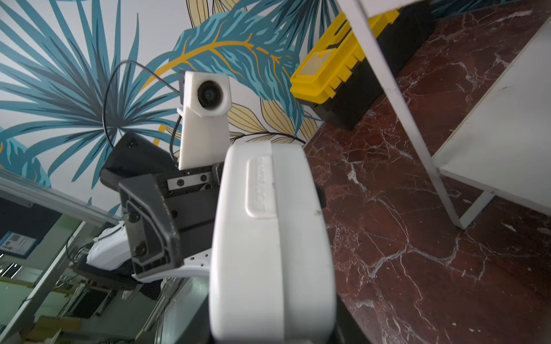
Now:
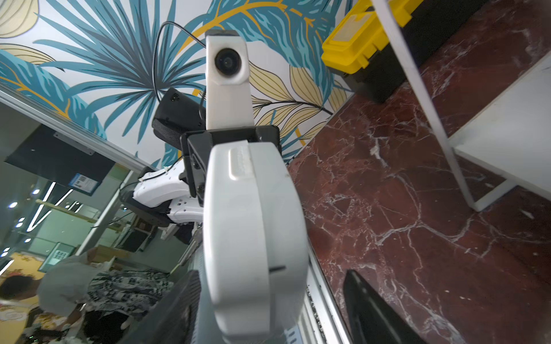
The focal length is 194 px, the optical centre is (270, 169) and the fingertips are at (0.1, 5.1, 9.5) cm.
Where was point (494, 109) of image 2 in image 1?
[467, 128]
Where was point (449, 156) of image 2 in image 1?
[433, 176]
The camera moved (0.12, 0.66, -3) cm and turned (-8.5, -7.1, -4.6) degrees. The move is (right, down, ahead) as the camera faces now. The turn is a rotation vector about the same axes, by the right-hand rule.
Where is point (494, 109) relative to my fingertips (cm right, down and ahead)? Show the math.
Same point in image 1: (467, 128)
Lens distortion: small
Without the rotation = (467, 128) rotated by (8.5, 7.1, 4.6) degrees = (538, 108)
Disparity in x = 538 − 494 = 44 px
Pixels from centre = 538 − 270 = 268 px
Depth = (focal length × move right − pixels from centre × move ahead) / disparity = (194 × 0.12 − 268 × (-3)) / 44 = (23.28 − (-804)) / 44 = 827.28 / 44 = 18.8 cm
Right of the camera ≈ 21.8 cm
Down from the camera ≈ -5.4 cm
From the fingertips = (right, down, depth) − fingertips = (21.8, -5.4, 18.8) − (0.1, 5.1, 9.5) = (21.7, -10.5, 9.3) cm
Between the fingers? no
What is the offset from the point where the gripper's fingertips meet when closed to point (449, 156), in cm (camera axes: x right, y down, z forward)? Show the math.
Same point in image 1: (433, 176)
Lens distortion: small
Without the rotation = (433, 176) rotated by (8.5, 7.1, 4.6) degrees = (479, 162)
Disparity in x = 479 − 449 = 30 px
Pixels from centre = 479 − 270 = 209 px
Depth = (focal length × move right − pixels from centre × move ahead) / disparity = (194 × 0.12 − 209 × (-3)) / 30 = (23.28 − (-627)) / 30 = 650.28 / 30 = 21.7 cm
Right of the camera ≈ 20.1 cm
Down from the camera ≈ -1.3 cm
From the fingertips = (right, down, depth) − fingertips = (20.1, -1.3, 21.7) − (0.1, 5.1, 9.5) = (20.0, -6.4, 12.2) cm
Between the fingers? no
